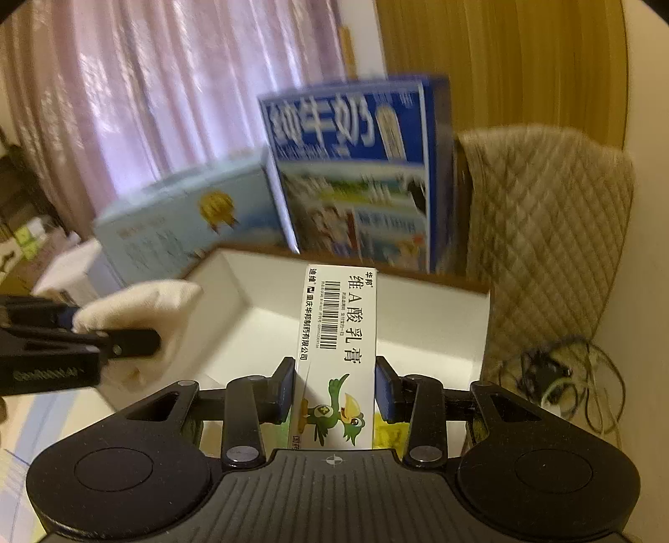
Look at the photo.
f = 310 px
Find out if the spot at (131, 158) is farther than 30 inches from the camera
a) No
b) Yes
b
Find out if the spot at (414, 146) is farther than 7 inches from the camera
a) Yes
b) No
a
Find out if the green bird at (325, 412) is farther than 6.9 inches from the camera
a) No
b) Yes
a
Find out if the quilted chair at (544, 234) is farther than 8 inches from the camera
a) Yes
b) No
a
